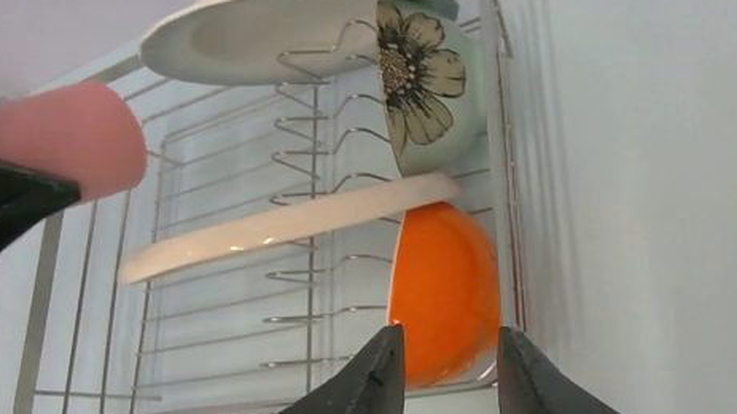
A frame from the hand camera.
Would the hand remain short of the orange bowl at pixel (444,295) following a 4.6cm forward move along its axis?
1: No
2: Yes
2
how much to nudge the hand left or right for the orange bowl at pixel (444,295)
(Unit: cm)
0.4cm to the left
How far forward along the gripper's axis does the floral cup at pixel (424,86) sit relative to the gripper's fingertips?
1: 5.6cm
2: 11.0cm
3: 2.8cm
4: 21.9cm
4
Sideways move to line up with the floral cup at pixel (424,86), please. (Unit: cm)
1.6cm to the left
